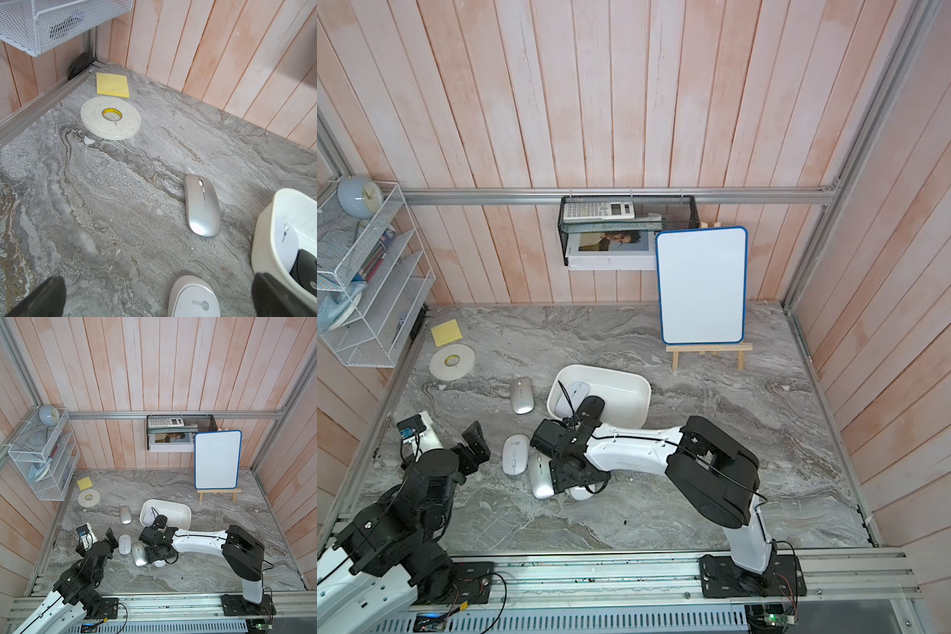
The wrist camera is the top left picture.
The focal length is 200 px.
The horizontal offset in the image from the tool tip to the white mouse at 286,236 is 201 millimeters to the right.
Along the gripper's pointing direction, the pale mouse at 193,310 lies ahead of the fingertips by 66 millimeters.
To line the gripper up with the white storage box at 262,232, it needs to move 150 millimeters to the right.
The black mouse at 313,276 is located 298 millimeters from the end effector's fingertips.
The left/right displacement of the pale mouse at 193,310 relative to the tool tip is 38 millimeters to the right.
